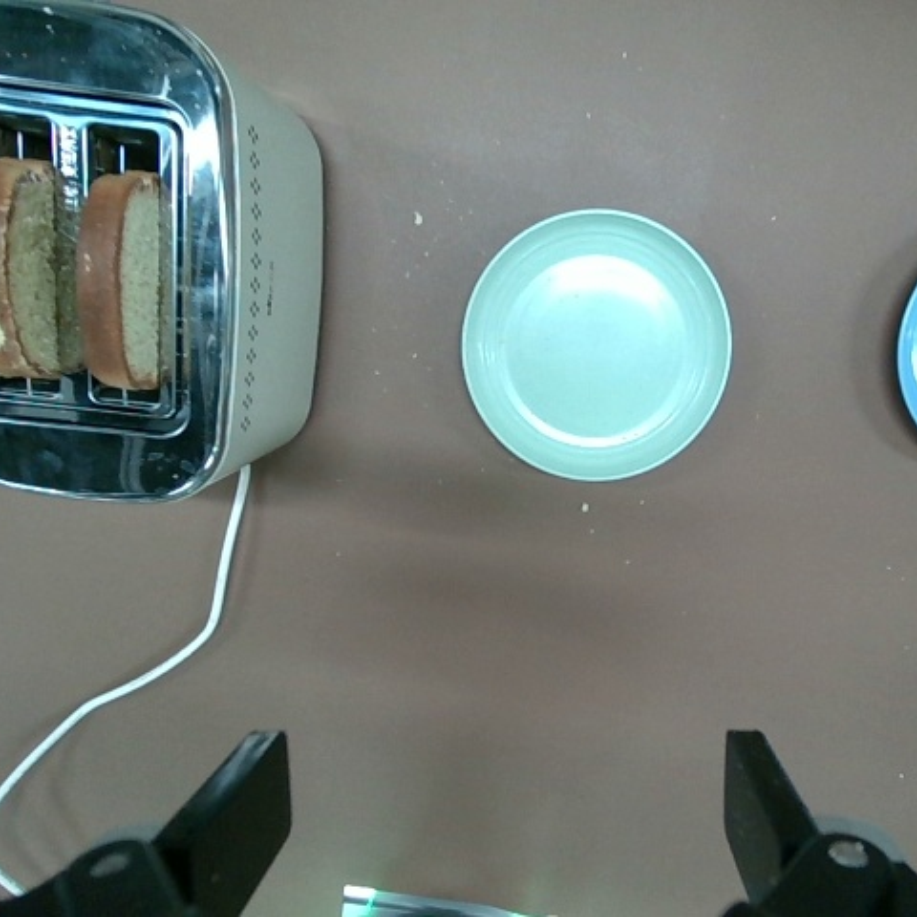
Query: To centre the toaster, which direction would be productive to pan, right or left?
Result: left
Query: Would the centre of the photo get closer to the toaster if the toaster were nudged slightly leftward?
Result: no
